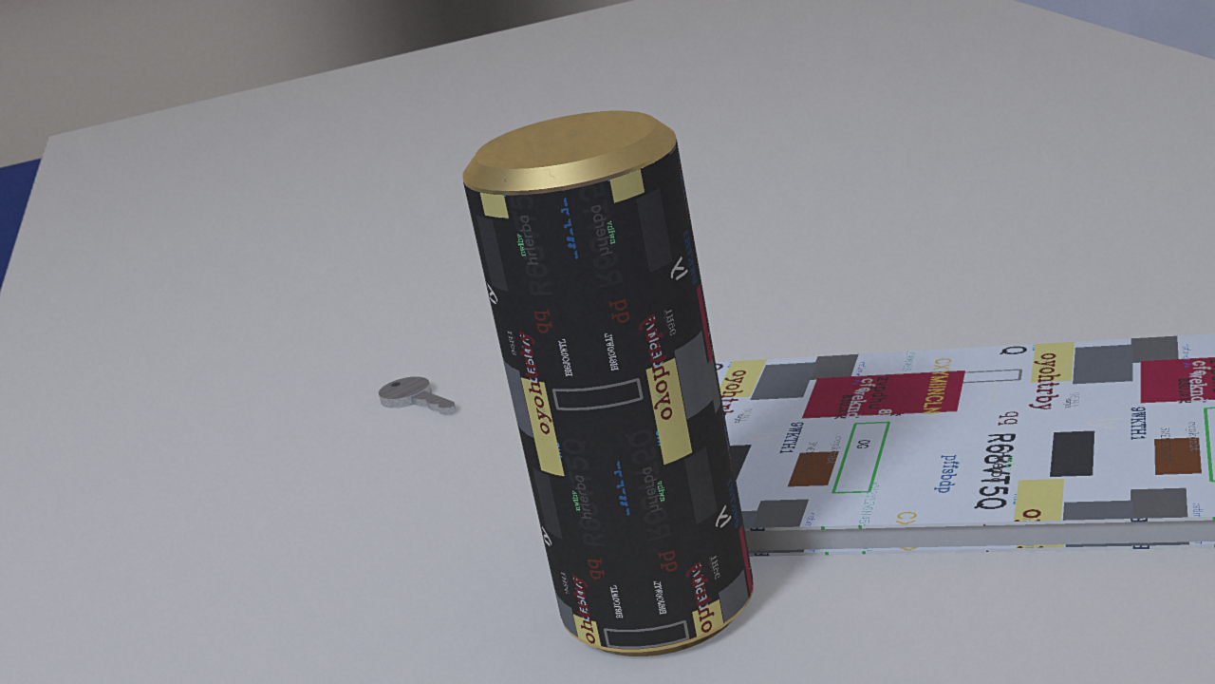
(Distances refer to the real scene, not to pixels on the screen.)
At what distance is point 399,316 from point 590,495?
1.035 ft

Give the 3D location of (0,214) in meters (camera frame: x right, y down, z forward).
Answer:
(-1.532, -0.322, 4.267)

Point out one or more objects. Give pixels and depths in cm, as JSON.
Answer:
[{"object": "key", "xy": [414, 395], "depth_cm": 62.6}]

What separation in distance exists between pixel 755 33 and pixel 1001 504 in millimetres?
686

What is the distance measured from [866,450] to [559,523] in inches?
4.62

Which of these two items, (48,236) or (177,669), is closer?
(177,669)

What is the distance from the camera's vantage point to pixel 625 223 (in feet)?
1.29

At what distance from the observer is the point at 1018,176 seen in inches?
29.16

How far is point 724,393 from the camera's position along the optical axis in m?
0.56

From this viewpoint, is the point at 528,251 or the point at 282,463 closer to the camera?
the point at 528,251

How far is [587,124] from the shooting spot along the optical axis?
42.0 cm

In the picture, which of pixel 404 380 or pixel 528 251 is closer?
pixel 528 251

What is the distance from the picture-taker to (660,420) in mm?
413

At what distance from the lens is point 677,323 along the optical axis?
16.12 inches

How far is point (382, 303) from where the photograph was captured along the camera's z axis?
74.0 centimetres

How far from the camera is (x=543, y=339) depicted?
0.41 metres

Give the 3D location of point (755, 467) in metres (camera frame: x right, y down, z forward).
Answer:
(0.044, 0.038, 0.508)

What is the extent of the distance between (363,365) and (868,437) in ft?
0.79
